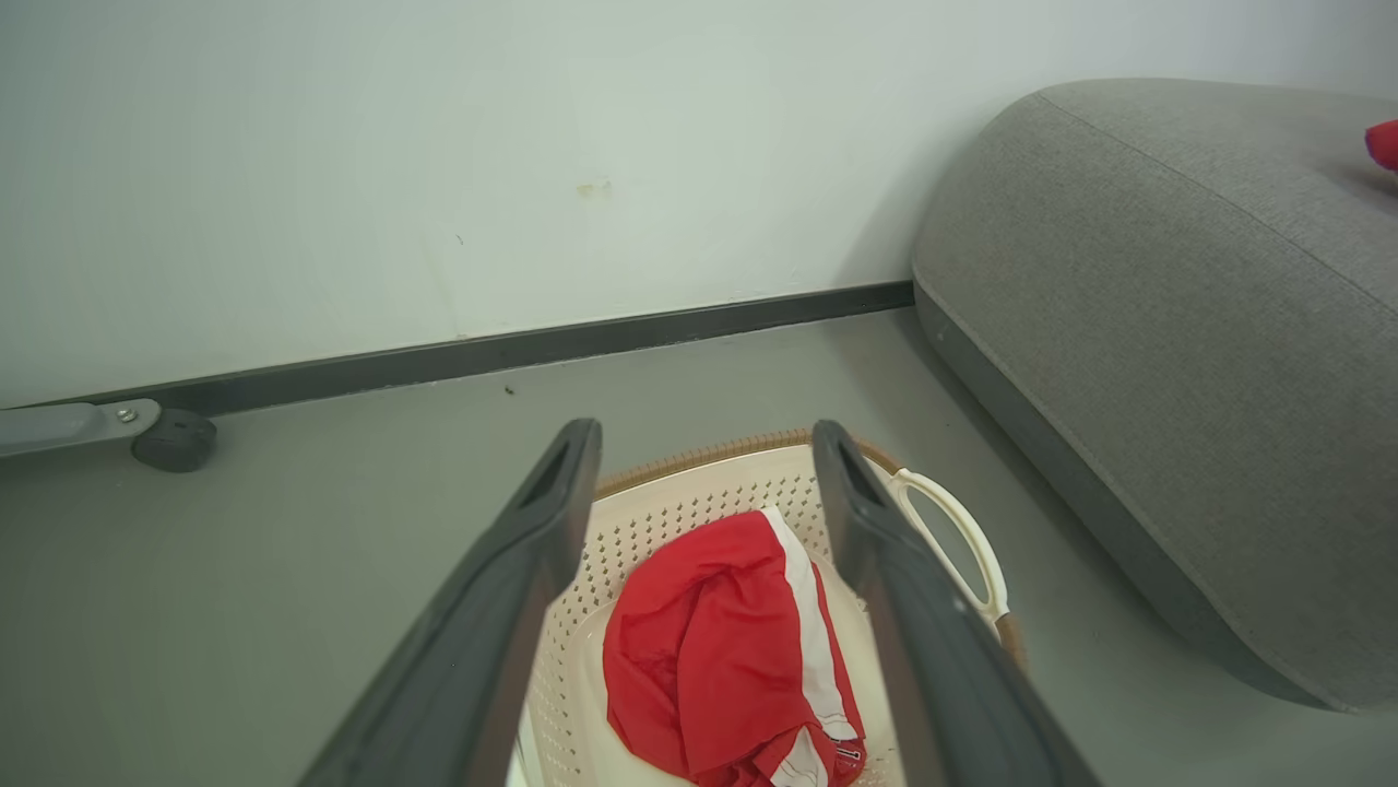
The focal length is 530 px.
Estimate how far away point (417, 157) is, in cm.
41.5
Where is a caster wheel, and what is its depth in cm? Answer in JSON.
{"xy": [172, 446], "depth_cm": 44.7}
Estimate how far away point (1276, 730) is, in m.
0.431
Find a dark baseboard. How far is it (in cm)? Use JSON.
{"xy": [288, 384], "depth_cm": 51.6}
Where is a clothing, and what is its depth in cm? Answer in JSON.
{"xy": [730, 697], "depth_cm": 38.1}
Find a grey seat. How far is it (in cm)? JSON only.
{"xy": [1158, 255], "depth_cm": 38.0}
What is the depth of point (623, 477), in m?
0.350
